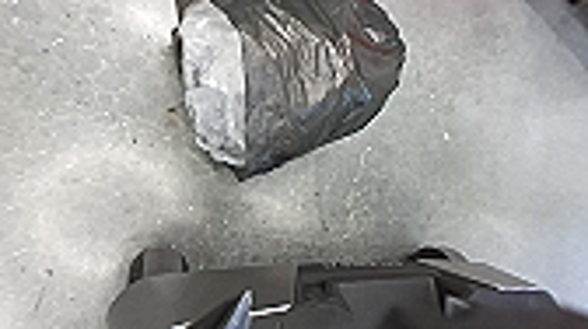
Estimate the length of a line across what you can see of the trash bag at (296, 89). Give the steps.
Real size ≈ 33.3 cm
Edges: (183, 89), (393, 89)
Size in pixels = 393 - 183 = 210 px
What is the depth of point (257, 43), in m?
0.370
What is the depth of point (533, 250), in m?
1.030
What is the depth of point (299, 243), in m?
0.643
